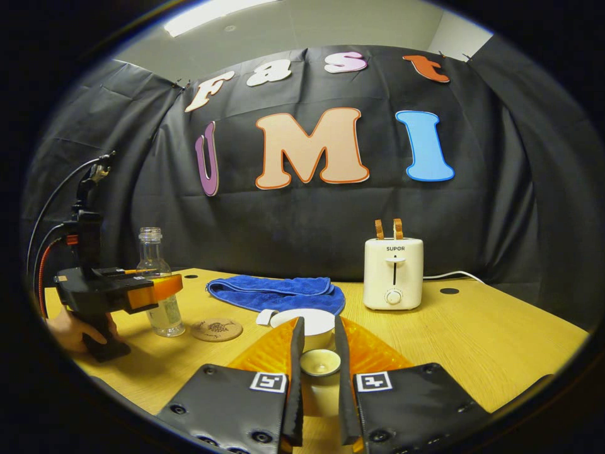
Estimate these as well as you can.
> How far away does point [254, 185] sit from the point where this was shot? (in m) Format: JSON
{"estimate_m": 0.709}
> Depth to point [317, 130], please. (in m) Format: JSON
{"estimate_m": 0.640}
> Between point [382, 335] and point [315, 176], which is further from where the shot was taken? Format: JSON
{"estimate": "point [315, 176]"}
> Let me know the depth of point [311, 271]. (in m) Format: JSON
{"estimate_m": 0.711}
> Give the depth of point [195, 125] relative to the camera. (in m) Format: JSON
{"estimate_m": 0.768}
